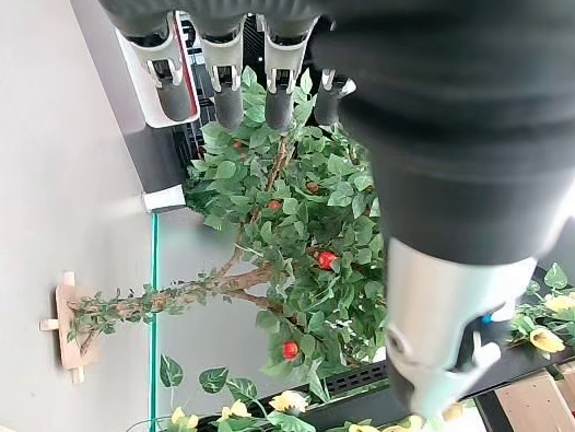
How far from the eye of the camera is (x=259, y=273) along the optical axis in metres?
0.929

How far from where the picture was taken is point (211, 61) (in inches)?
6.00

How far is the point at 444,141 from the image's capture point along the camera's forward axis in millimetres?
55

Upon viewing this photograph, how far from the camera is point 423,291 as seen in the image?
0.070 m

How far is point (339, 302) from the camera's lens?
2.643 feet

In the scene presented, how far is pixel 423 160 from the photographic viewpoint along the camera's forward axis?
0.058 meters

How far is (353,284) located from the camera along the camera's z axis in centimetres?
79.7

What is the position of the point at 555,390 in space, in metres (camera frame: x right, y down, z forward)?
(0.146, 0.095, 0.190)

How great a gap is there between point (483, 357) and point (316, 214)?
803mm

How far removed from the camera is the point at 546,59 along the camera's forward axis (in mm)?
46

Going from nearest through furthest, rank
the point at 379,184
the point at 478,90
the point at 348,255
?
the point at 478,90 → the point at 379,184 → the point at 348,255

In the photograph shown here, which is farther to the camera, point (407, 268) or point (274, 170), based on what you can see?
point (274, 170)

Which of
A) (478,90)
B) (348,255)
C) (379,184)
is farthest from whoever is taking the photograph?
(348,255)

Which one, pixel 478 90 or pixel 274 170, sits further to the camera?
pixel 274 170

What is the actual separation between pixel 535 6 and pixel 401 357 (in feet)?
0.229

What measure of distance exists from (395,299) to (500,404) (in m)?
0.188

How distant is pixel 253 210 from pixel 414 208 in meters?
0.957

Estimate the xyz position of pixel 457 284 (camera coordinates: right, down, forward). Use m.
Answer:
(0.032, 0.013, 0.066)

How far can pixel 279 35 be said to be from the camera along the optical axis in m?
0.136

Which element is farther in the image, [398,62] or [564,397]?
[564,397]

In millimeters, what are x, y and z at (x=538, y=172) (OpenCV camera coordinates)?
(38, -7, 54)

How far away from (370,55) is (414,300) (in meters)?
0.048

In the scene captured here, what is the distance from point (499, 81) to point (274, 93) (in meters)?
0.134
